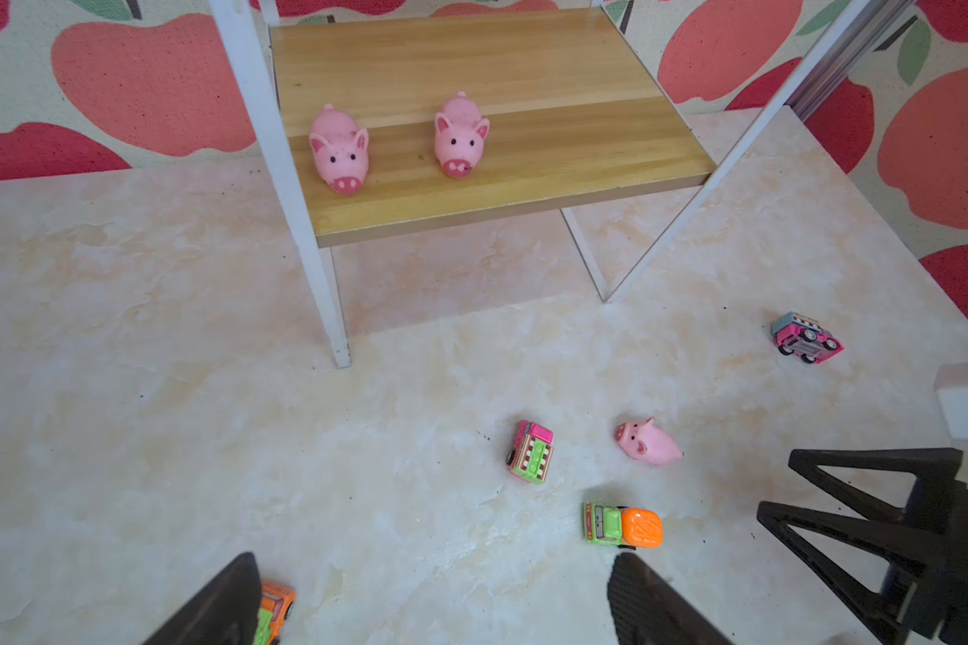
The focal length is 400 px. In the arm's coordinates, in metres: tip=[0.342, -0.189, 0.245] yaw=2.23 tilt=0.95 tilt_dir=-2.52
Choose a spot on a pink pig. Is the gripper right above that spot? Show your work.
Pink pig: pixel (337, 138)
Where the gripper would land: (413, 569)
Gap right in the picture ~ -0.050 m
Gap up in the picture ~ 0.201 m
Picture right, in the arm's axes = (cos(yaw), sin(yaw)) = (cos(2.23), sin(2.23)) = (-0.612, 0.790)
Picture up, in the arm's axes = (-sin(yaw), cos(yaw)) = (-0.790, -0.612)
Move = gap right * picture right + gap up * picture up = -0.050 * (-0.612, 0.790) + 0.201 * (-0.790, -0.612) = (-0.128, -0.163) m
Target = tip + move = (0.342, -0.189) + (-0.128, -0.163) = (0.214, -0.352) m
Distance to move = sqrt((-0.128)**2 + (-0.163)**2) = 0.207 m
Lined up (within 0.02 m)? 0.207 >= 0.02, so no
